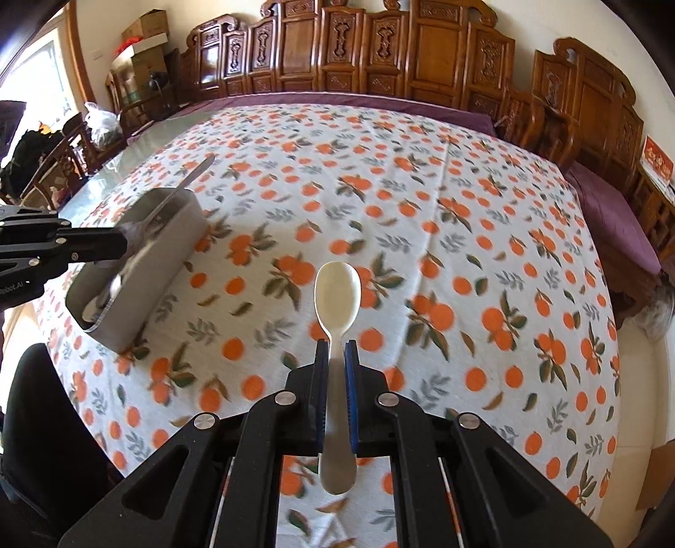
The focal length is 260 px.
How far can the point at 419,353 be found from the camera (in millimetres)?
204

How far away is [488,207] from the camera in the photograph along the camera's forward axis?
1.014 ft

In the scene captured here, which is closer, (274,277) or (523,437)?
(523,437)

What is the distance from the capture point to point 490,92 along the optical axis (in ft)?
2.486

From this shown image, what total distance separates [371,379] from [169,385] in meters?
0.200

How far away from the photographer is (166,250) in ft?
0.787

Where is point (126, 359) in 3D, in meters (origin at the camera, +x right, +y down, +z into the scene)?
(-0.225, 0.081, 0.203)

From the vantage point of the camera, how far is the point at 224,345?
21.4 centimetres

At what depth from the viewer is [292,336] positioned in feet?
0.714

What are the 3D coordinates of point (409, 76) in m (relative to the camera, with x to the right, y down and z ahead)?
(0.337, -0.959, 0.878)

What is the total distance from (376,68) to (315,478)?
1.404 meters

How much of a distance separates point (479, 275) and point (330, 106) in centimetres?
58.3

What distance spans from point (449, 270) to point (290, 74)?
56.81 inches

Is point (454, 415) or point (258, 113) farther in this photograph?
point (258, 113)

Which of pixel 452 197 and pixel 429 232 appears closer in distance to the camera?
pixel 429 232

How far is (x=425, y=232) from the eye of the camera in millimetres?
282

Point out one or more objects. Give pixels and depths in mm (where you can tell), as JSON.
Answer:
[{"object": "cream spoon", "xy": [337, 290], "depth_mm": 166}, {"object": "purple cushioned bench", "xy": [611, 210]}, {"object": "orange-print tablecloth", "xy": [422, 235], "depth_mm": 279}, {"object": "metal utensil", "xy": [185, 181]}]

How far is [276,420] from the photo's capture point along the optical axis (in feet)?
0.226
